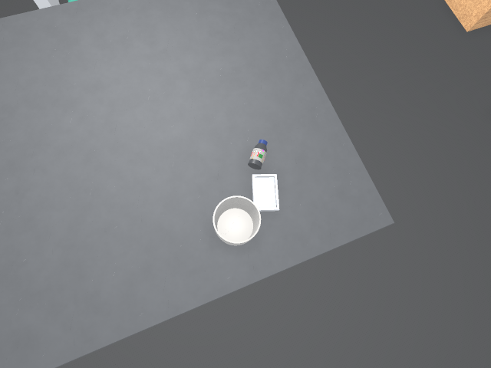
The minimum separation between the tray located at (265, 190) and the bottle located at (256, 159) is 1.7 cm.
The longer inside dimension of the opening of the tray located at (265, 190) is 10.3 cm.
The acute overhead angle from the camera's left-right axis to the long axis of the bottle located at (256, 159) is 71°.
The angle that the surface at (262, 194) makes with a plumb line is 90°.
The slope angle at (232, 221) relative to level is 0°.
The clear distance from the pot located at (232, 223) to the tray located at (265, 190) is 1.2 cm.
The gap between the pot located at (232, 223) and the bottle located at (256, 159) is 13.4 cm.
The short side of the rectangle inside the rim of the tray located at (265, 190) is 6.4 cm.
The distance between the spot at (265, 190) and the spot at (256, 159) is 10.4 cm.
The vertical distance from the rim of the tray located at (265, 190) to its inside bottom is 1.1 cm.
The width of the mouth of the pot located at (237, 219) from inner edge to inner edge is 12.4 cm.
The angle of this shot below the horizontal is 72°.
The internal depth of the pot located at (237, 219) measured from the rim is 11.4 cm.
